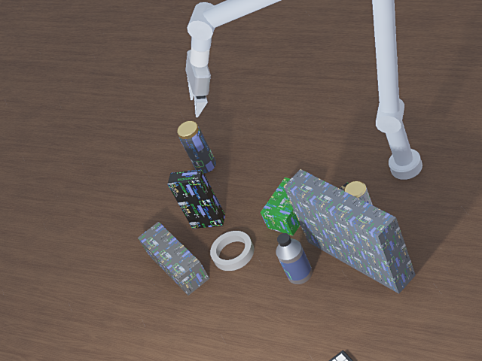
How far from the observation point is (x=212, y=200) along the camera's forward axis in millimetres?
2548

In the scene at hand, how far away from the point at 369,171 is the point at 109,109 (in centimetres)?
90.1

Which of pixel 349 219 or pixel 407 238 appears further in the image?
pixel 407 238

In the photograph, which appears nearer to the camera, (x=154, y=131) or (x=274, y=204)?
(x=274, y=204)

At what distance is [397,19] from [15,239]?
124.0 centimetres

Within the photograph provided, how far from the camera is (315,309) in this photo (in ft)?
7.657

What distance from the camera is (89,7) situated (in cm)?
349.2

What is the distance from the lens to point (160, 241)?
99.81 inches

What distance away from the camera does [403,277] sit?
7.462 feet

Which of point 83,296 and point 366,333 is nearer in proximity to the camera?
point 366,333

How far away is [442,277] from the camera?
227.9cm

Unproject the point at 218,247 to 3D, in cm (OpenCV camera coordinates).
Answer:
(-5.5, 16.7, 253.7)

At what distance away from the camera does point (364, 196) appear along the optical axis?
2.352 meters

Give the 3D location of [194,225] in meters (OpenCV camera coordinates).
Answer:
(-0.118, 0.114, 2.618)

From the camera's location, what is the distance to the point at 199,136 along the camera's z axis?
2.667 meters

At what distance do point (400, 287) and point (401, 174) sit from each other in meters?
0.332

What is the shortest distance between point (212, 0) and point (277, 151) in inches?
30.54
